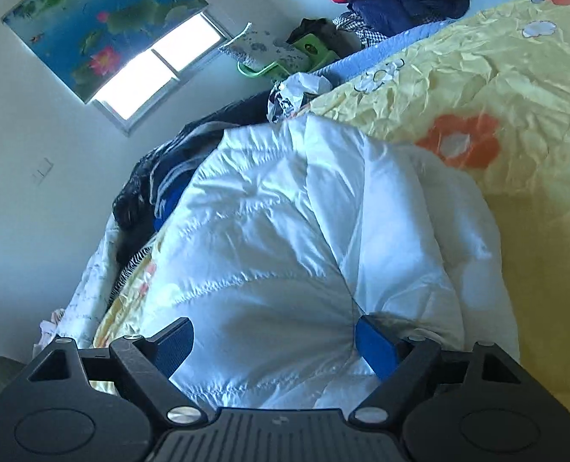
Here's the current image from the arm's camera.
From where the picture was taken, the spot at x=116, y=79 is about 6.0ft away.
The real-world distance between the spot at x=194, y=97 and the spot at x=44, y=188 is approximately 4.0ft.
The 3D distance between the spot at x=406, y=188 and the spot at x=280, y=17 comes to 9.6ft.
